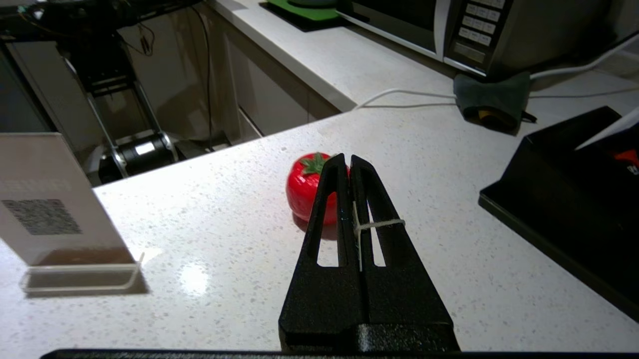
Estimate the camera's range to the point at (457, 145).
19.3 in
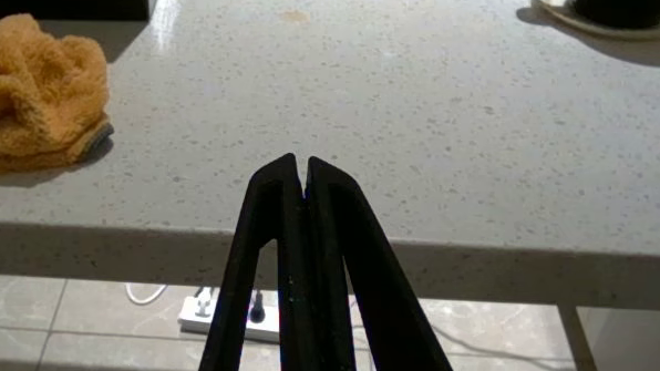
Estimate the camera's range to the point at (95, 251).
12.8 in
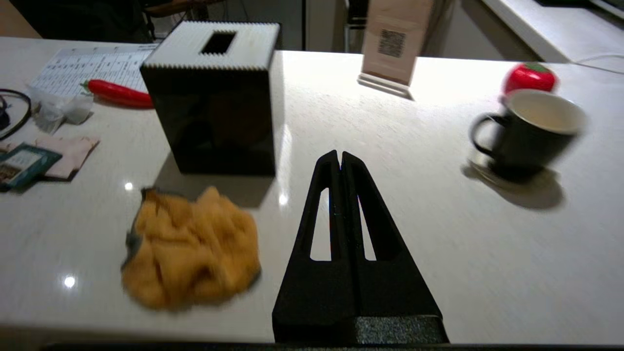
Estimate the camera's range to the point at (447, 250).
13.9 in
